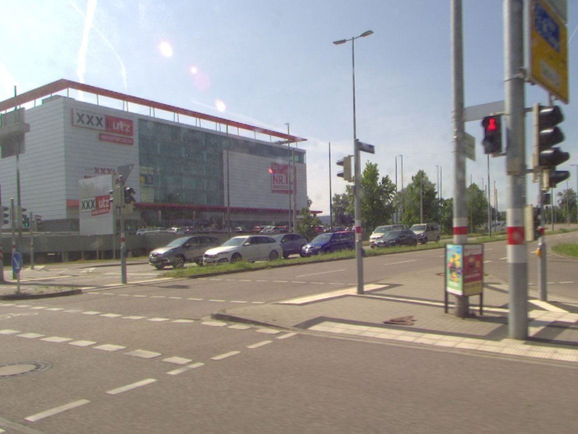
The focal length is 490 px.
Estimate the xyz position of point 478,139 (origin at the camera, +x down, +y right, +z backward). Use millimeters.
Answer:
(-1458, 3744, -9500)

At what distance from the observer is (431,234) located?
4709 centimetres

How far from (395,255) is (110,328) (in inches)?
878

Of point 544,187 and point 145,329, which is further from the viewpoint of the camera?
point 544,187

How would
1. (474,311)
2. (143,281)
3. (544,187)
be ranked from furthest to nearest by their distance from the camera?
1. (143,281)
2. (544,187)
3. (474,311)

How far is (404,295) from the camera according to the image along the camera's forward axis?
11373 millimetres

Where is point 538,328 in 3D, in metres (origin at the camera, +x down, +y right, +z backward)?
(1.70, 3.98, -7.48)

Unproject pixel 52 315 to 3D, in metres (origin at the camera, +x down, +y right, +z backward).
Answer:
(1.91, -4.73, -10.12)

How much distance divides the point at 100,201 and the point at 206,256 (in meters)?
18.0

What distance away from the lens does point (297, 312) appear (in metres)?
9.09

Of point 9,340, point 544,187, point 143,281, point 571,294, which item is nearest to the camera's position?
point 9,340

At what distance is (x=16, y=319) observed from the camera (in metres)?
9.64

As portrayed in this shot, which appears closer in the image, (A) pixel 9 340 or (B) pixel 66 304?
(A) pixel 9 340

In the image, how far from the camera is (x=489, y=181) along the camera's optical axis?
4662 cm

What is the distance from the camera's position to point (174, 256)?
24.5 metres

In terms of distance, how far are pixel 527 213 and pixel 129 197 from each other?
13385 millimetres

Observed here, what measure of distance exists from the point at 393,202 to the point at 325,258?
40.6m

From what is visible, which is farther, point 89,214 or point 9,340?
point 89,214

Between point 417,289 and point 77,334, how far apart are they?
314 inches

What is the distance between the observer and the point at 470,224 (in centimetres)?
843

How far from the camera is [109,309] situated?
10902mm

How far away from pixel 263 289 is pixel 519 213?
8054 mm

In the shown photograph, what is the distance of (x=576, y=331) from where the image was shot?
285 inches
